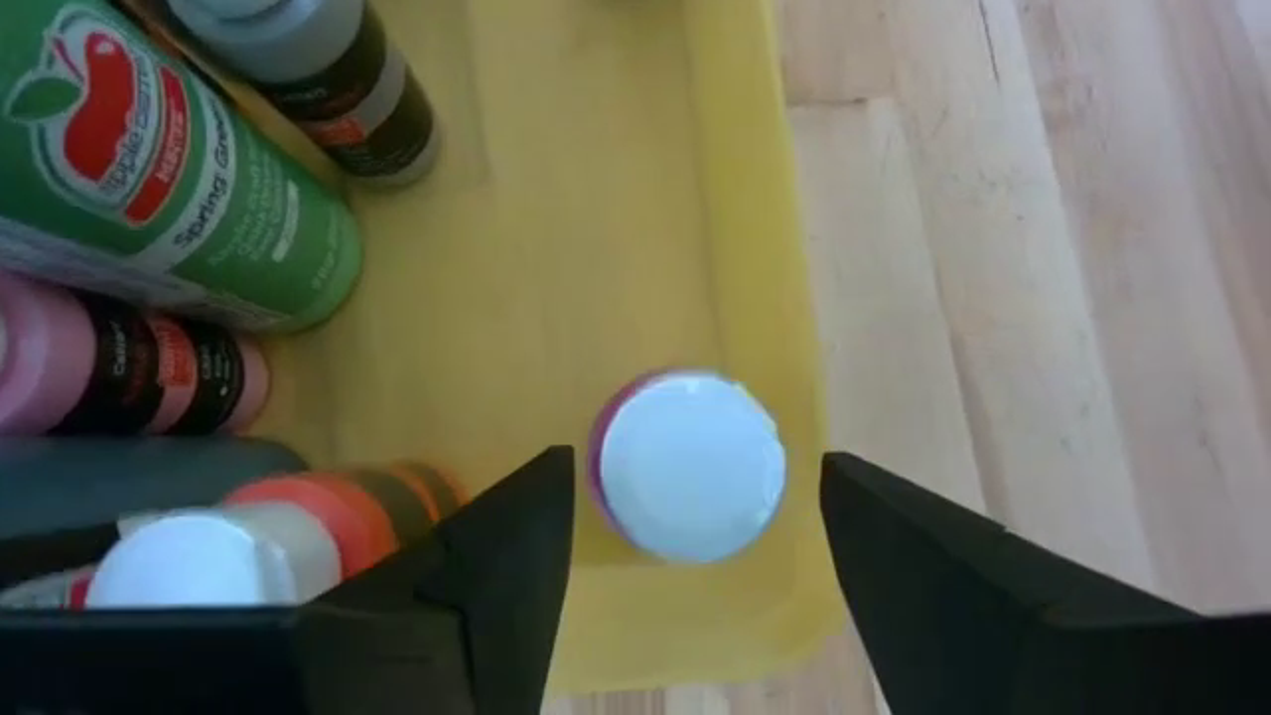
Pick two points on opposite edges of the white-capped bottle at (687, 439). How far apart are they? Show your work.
Physical size ≈ 3.1 cm
Edge pixels: (687, 370), (687, 561)
Size in pixels = 561 - 370 = 191 px
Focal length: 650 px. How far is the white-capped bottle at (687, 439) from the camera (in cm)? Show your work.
Depth = focal length * physical size / size in pixels = 650 * 3.1 / 191 = 10.5 cm
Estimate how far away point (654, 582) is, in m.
0.19
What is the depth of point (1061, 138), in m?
0.21
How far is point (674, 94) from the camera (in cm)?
20.5
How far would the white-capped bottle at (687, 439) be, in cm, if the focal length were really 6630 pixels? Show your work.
Depth = focal length * physical size / size in pixels = 6630 * 3.1 / 191 = 107.6 cm
